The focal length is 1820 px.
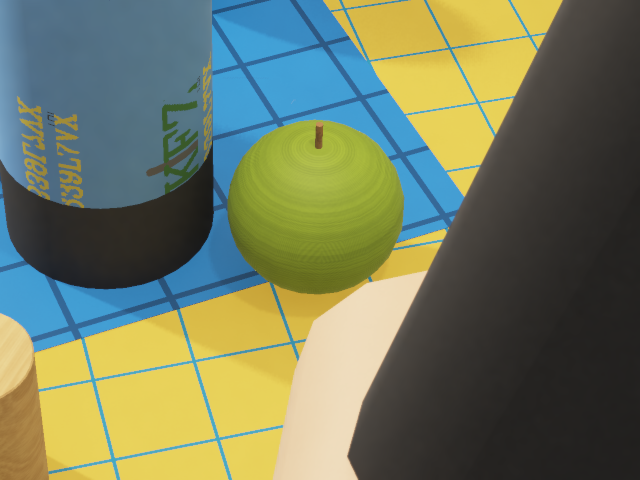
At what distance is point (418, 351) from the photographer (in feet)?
0.978

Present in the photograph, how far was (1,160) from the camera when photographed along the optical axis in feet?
2.067

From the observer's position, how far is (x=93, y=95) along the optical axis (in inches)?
22.82

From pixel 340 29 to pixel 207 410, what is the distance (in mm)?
209

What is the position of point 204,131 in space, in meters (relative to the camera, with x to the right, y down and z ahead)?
(-0.040, -0.037, 0.624)

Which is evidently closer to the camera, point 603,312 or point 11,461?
point 603,312

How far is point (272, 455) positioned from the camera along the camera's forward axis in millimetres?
595

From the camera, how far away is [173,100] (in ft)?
1.954

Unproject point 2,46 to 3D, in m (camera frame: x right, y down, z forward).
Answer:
(-0.101, -0.062, 0.581)

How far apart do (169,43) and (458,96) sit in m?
0.180

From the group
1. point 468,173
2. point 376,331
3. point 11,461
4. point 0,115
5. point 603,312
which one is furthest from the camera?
point 468,173

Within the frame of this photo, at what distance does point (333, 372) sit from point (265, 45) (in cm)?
40.9

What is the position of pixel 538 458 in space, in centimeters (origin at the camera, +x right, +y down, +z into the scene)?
(3.4, 3.4, 28.4)

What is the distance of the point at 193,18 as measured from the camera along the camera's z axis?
1.910 ft

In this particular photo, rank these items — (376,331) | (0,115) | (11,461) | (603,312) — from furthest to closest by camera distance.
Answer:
(0,115)
(11,461)
(376,331)
(603,312)

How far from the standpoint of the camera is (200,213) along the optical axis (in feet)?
2.123

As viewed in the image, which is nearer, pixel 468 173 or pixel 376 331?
pixel 376 331

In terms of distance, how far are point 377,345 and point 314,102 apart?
381mm

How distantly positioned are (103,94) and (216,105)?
139 mm

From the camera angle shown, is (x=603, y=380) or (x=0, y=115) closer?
(x=603, y=380)

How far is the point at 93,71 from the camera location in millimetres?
573

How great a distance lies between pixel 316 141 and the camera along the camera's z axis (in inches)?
24.13
